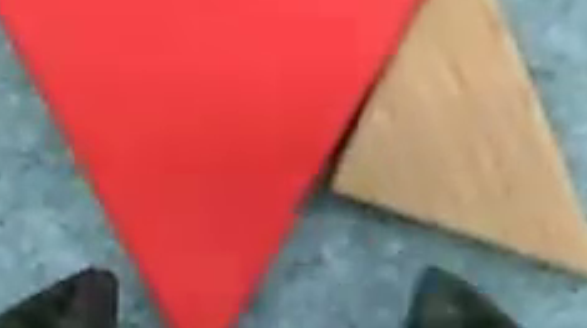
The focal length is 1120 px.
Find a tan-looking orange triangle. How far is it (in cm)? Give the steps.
Location: (453, 150)
Opposite edges: (338, 191), (540, 107)
Size in the image = sqrt((540 - 338)^2 + (191 - 107)^2) = 219 px
True size: about 2.4 cm
Depth = focal length * true size / size in the image = 1120 * 2.4 / 219 = 12.3 cm
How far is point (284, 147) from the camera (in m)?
0.122
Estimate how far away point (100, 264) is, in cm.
14.3
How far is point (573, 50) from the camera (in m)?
0.130
